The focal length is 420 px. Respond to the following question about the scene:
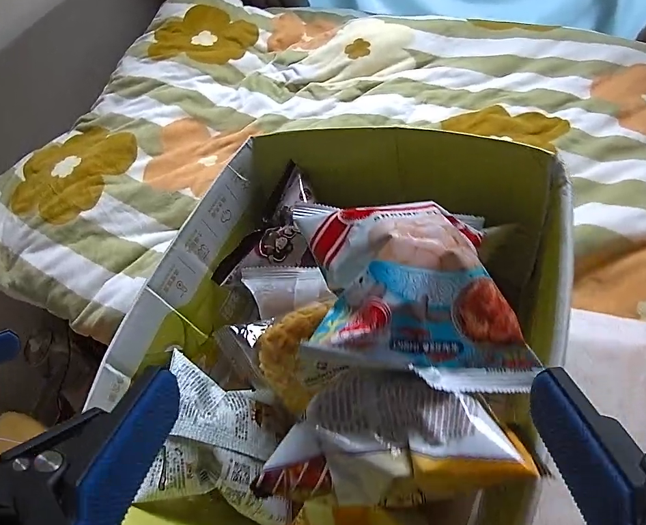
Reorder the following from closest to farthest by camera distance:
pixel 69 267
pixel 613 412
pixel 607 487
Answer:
pixel 607 487 → pixel 613 412 → pixel 69 267

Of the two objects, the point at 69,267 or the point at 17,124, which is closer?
the point at 69,267

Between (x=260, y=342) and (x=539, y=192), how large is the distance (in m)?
0.198

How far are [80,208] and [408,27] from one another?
2.725 feet

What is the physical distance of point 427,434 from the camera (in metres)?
0.148

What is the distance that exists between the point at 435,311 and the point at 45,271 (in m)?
0.731

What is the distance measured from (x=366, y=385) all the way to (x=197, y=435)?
0.389 ft

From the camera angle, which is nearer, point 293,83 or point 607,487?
point 607,487

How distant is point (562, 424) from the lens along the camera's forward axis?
3.47 inches

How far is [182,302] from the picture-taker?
0.903 ft

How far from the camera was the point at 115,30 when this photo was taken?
0.973m

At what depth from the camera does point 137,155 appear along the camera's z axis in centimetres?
77.7

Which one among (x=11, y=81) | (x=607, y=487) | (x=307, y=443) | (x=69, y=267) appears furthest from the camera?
(x=11, y=81)

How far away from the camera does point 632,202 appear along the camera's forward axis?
0.498m

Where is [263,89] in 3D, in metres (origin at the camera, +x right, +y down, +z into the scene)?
(-0.137, -0.387, 0.883)

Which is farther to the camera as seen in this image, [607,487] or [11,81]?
[11,81]

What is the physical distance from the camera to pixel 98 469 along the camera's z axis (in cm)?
6.9

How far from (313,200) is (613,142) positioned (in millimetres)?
598

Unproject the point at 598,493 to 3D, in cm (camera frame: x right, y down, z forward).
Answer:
(5.9, 5.1, 6.6)

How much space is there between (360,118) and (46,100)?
81.3cm

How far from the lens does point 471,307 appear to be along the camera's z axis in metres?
0.166

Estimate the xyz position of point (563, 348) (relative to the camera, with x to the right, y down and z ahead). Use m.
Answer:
(0.106, 0.039, 0.161)

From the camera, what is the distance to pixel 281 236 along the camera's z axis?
289 millimetres
